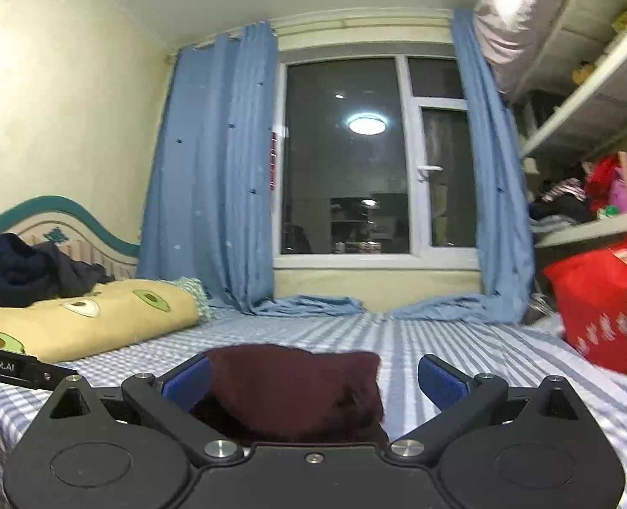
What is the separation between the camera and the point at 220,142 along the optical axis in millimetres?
1817

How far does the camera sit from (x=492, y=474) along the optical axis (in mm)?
38

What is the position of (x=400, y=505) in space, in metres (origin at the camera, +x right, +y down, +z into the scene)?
(0.013, 0.037, 0.036)

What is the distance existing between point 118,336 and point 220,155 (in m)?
1.340

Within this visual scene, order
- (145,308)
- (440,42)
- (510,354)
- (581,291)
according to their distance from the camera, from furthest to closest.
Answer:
1. (440,42)
2. (145,308)
3. (510,354)
4. (581,291)

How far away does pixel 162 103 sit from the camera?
205.6cm

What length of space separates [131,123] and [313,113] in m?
1.253

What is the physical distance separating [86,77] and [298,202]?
63.76 inches

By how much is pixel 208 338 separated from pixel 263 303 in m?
0.693

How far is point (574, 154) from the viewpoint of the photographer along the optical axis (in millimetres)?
1222

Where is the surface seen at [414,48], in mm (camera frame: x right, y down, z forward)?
(682, -1435, 1774)

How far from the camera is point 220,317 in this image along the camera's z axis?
1.479 m

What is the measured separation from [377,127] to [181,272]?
1536 millimetres

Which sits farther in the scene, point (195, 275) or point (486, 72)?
point (195, 275)

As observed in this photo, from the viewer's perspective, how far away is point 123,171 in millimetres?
1762

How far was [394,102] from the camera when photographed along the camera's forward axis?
1870 mm

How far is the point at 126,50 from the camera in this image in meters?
1.601

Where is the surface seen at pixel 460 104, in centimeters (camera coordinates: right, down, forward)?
(93.4, -97.8, 172.3)

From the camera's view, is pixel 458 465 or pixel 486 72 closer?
pixel 458 465

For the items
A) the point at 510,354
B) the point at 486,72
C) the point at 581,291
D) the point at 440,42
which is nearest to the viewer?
the point at 581,291

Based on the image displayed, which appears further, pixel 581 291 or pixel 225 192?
pixel 225 192

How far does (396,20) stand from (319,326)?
81.66 inches

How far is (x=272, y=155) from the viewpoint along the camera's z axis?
188.6 cm
